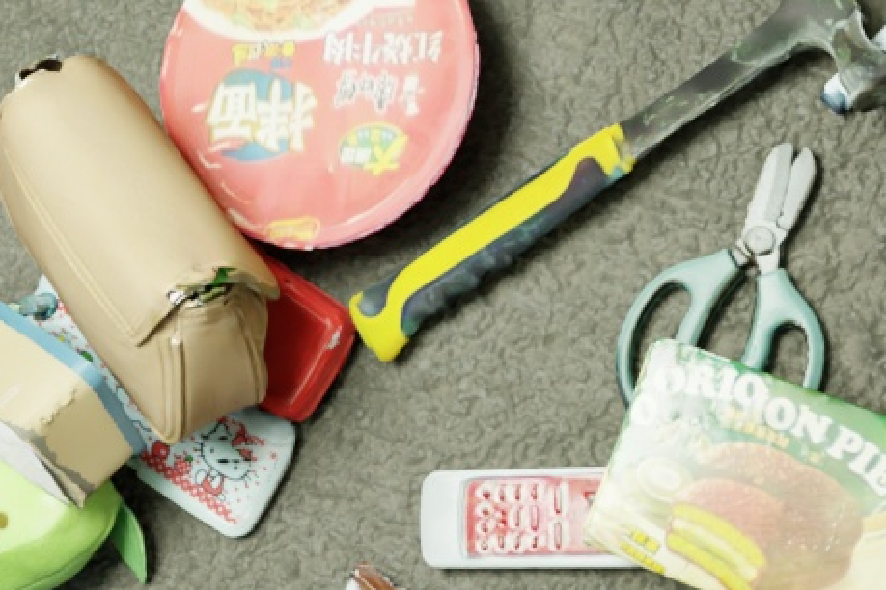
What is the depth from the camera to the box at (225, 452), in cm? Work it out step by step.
Opposite edges: (14, 303), (282, 481)
Real size across the view ≈ 19.0 cm
Size in pixels = √((282 - 14)² + (481 - 303)²) = 322 px
Focal length ≈ 1770 px
Distance = focal length × real size / size in pixels = 1770 × 19.0 / 322 = 104.4 cm
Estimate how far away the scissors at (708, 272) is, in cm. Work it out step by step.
Opposite edges: (805, 149), (805, 386)
Real size across the view ≈ 12.8 cm
Size in pixels = 386 - 149 = 237 px
Distance = focal length × real size / size in pixels = 1770 × 12.8 / 237 = 95.6 cm
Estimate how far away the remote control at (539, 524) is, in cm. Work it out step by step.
Opposite edges: (424, 560), (628, 560)
Real size across the view ≈ 11.3 cm
Size in pixels = 628 - 424 = 204 px
Distance = focal length × real size / size in pixels = 1770 × 11.3 / 204 = 98.0 cm
